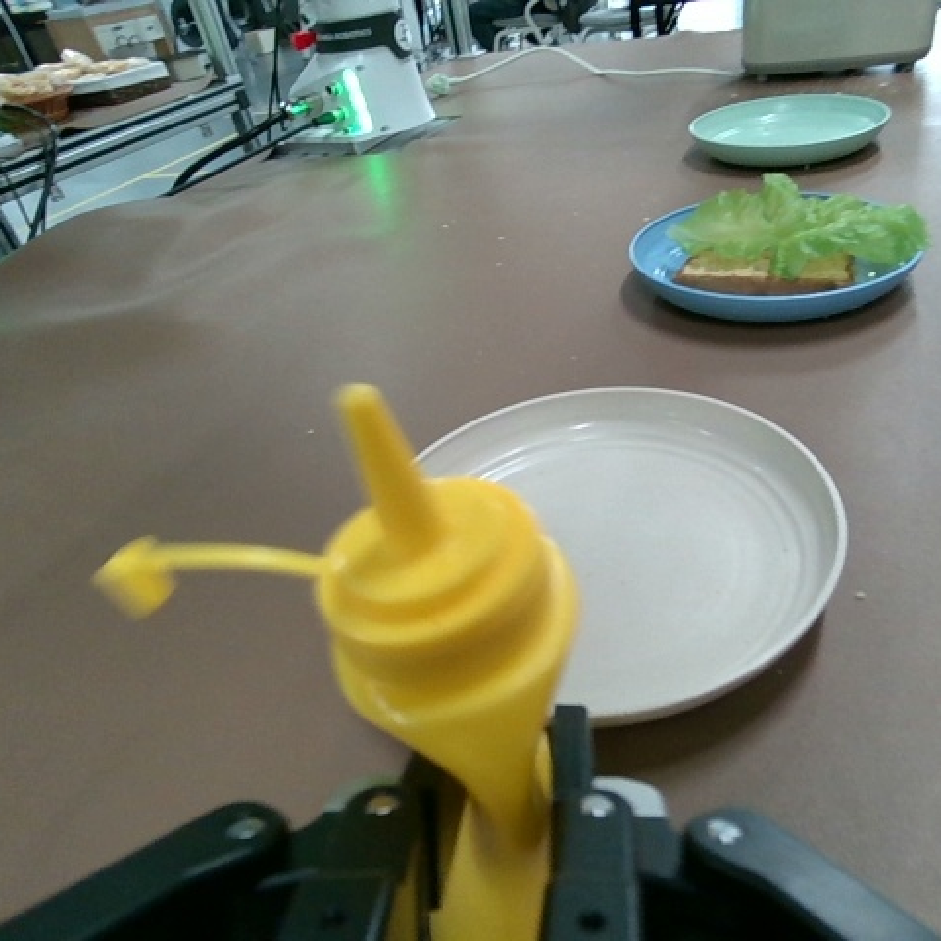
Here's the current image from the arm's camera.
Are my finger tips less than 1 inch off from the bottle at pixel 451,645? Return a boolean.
false
